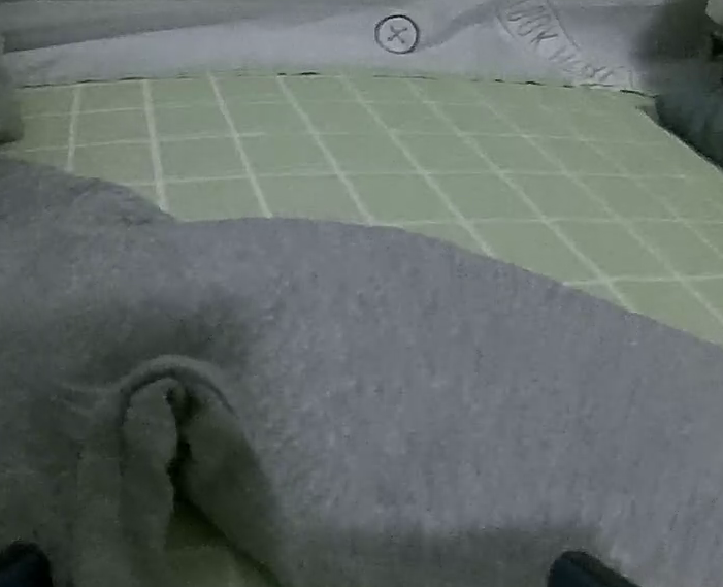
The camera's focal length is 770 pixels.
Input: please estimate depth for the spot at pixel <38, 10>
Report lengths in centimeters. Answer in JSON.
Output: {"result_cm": 38.1}
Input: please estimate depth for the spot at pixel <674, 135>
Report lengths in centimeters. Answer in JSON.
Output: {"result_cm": 44.2}
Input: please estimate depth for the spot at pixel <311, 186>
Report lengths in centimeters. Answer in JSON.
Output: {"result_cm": 31.2}
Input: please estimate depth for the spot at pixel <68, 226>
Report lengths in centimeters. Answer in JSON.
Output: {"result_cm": 23.3}
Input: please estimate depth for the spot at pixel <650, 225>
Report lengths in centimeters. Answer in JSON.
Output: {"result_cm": 32.3}
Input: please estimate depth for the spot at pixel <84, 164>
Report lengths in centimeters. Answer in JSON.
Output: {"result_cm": 31.3}
